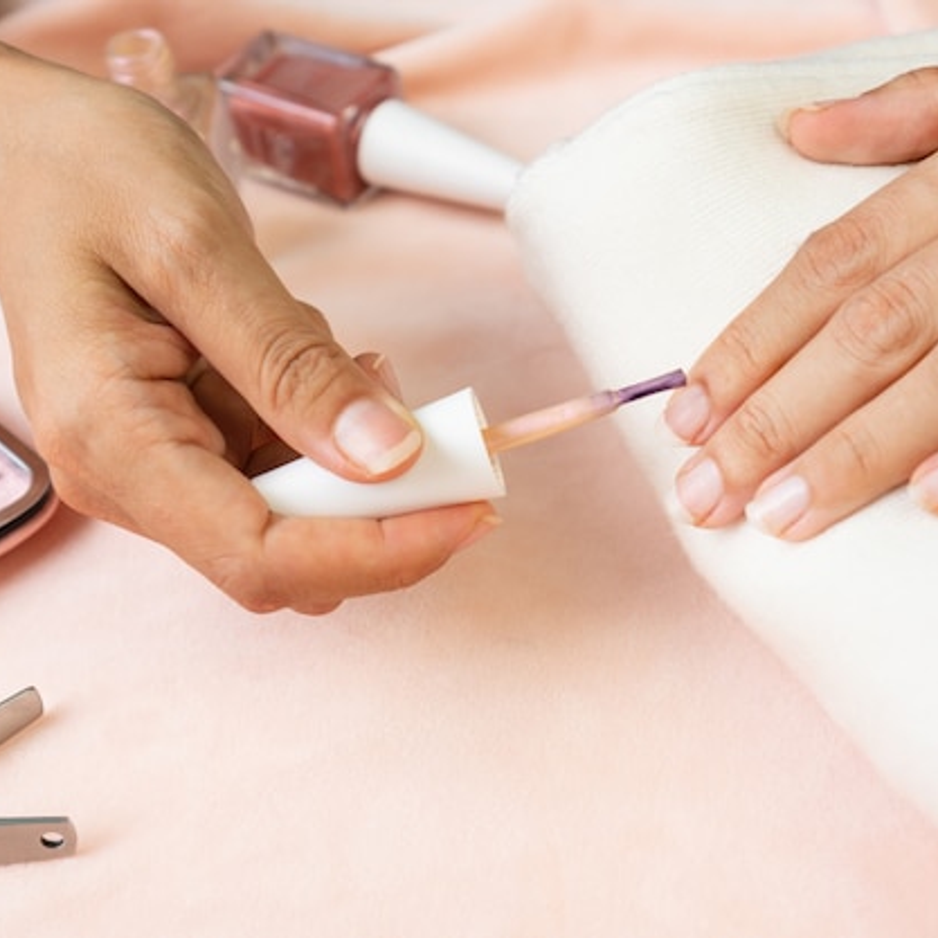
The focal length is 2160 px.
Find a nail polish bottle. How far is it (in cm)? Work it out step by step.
Location: (347, 129)
Edge pixels: (219, 82), (511, 187)
Size in pixels = sqrt((511 - 219)^2 + (187 - 82)^2) = 310 px
Real size: about 6.3 cm
Depth = focal length * real size / size in pixels = 2160 * 6.3 / 310 = 43.9 cm
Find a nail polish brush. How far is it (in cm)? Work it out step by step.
Location: (442, 457)
Edge pixels: (275, 511), (684, 381)
Size in pixels = sqrt((684 - 275)^2 + (511 - 381)^2) = 429 px
Real size: about 6.2 cm
Depth = focal length * real size / size in pixels = 2160 * 6.2 / 429 = 31.2 cm
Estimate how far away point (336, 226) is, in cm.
44.4
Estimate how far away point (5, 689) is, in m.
0.359
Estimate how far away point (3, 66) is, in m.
0.364
